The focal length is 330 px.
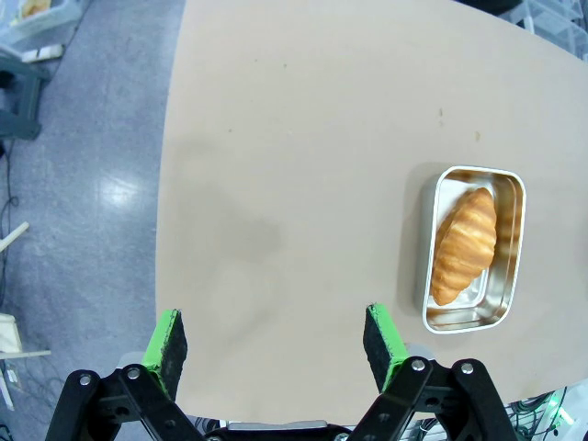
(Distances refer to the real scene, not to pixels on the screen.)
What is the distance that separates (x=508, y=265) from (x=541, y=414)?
61.1 centimetres

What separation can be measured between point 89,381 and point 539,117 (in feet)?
1.778

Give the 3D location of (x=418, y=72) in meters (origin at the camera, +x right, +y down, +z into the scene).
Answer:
(0.150, -0.184, 0.355)

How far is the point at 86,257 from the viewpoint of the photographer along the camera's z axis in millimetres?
1237

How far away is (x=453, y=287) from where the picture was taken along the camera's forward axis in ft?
1.171

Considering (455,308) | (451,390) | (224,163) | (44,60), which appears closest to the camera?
(451,390)

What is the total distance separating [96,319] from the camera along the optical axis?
127.0 centimetres

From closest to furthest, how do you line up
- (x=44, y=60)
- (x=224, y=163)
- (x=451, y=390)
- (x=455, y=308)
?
(x=451, y=390) < (x=224, y=163) < (x=455, y=308) < (x=44, y=60)

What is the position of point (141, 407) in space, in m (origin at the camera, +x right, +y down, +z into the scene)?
(-0.042, 0.051, 0.076)

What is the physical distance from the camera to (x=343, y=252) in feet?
1.236

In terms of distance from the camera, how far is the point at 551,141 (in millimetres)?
372

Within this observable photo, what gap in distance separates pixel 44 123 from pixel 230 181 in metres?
1.391

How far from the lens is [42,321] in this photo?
49.98 inches

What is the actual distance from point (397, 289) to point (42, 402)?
2077 millimetres

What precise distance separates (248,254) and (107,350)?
1334 mm

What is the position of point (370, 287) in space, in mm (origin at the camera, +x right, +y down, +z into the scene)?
(90, 73, 383)

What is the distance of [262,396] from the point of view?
0.394 meters

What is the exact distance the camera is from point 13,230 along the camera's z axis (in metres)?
1.222

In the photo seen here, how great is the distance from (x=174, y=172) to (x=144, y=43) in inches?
44.81

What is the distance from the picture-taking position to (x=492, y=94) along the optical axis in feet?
1.185

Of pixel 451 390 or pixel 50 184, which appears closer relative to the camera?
pixel 451 390

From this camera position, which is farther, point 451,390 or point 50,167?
point 50,167
